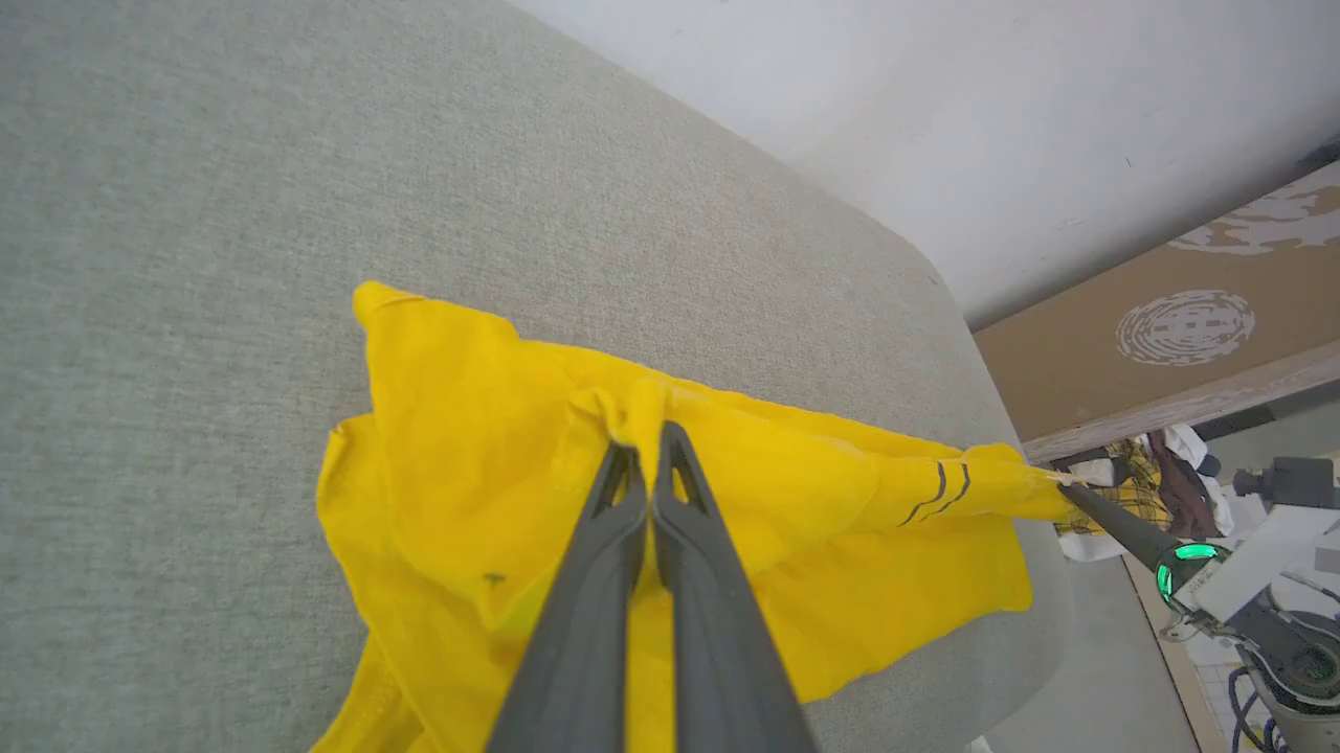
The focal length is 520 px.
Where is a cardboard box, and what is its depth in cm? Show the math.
Location: (1152, 346)
Edge pixels: (1154, 248), (1232, 410)
Apparent size = sqrt((1232 - 1154)^2 + (410 - 248)^2) = 180 px
Actual size ≈ 29.7 cm
Distance = focal length * actual size / apparent size = 520 * 29.7 / 180 = 85.8 cm
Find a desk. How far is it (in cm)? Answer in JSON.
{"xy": [208, 208], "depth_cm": 15.7}
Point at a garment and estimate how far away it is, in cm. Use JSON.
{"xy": [451, 418], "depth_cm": 15.1}
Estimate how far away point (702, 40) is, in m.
0.52
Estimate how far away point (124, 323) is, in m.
0.13
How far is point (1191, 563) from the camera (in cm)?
31.7
